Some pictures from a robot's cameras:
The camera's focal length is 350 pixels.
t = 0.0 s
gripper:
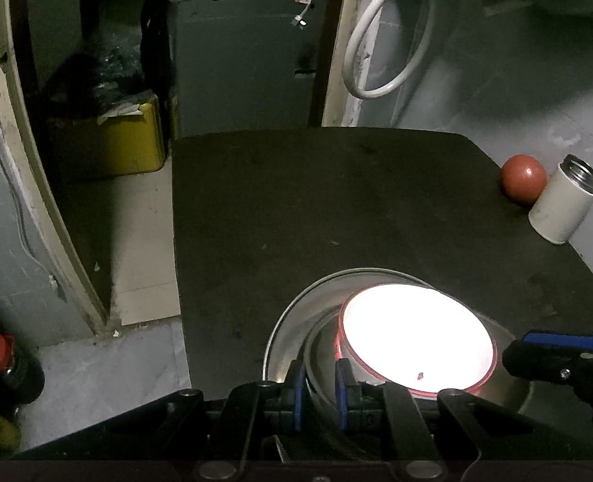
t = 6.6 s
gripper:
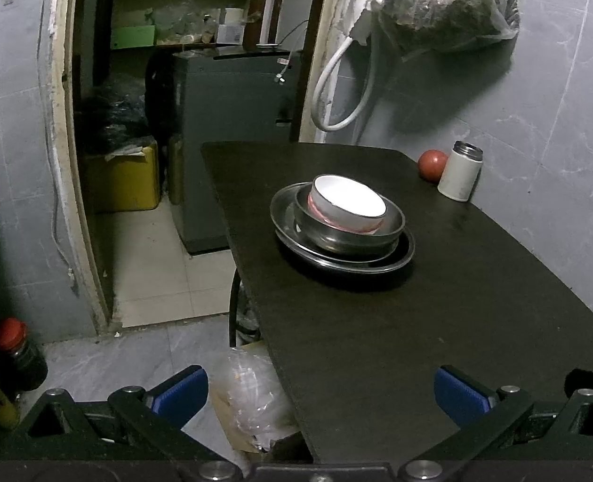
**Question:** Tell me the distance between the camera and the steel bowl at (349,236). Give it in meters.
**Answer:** 0.353

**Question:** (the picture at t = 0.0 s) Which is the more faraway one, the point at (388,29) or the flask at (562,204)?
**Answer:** point at (388,29)

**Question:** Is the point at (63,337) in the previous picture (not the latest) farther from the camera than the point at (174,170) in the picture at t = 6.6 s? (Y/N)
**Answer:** N

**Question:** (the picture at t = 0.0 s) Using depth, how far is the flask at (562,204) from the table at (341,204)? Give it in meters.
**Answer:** 0.277

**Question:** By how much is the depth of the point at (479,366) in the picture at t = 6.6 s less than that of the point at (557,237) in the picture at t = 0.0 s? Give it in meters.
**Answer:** 0.074

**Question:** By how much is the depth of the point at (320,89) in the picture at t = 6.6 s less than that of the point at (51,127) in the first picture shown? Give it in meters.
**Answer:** 0.386

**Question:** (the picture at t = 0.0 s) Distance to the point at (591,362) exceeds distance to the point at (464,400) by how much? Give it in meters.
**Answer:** 0.030

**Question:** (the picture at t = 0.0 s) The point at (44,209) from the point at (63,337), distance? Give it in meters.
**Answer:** 0.504

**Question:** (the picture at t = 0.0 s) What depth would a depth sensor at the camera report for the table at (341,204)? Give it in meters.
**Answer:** 0.363

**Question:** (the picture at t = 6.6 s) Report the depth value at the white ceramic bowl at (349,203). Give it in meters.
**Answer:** 0.366

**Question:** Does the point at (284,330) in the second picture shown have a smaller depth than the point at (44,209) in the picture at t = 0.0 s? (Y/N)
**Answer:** Y

